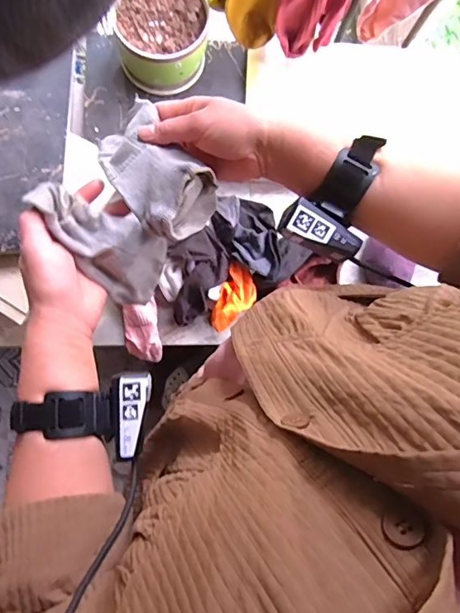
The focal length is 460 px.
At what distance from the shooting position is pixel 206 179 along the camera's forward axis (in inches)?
16.46

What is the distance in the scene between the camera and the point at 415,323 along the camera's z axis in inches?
11.10

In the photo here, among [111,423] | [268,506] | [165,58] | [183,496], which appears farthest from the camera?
[165,58]

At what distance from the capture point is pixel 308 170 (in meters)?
0.396

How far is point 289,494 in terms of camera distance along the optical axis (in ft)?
0.711

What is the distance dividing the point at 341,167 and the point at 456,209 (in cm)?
9.4

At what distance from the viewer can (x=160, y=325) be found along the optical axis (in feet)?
2.173

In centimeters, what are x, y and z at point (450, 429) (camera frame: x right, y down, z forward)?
(9.4, 5.2, 20.4)

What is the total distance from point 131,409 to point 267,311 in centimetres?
13.7

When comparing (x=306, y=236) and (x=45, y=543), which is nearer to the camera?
(x=45, y=543)

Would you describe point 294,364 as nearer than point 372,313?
Yes

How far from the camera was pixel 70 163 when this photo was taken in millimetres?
624

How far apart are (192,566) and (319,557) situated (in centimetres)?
6.2

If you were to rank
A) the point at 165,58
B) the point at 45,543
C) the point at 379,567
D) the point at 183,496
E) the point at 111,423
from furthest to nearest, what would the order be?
the point at 165,58, the point at 111,423, the point at 45,543, the point at 183,496, the point at 379,567

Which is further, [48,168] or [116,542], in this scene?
[48,168]

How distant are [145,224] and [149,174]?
0.044m

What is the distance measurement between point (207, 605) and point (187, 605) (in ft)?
0.041

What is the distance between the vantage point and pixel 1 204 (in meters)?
0.601

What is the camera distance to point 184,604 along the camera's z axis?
8.03 inches

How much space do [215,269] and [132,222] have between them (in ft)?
0.808

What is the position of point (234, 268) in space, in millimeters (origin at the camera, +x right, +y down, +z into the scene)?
(6, -55, 655)

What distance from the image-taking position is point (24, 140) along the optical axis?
2.075ft

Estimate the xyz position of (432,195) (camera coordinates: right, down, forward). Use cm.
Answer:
(15.8, -8.7, 36.6)
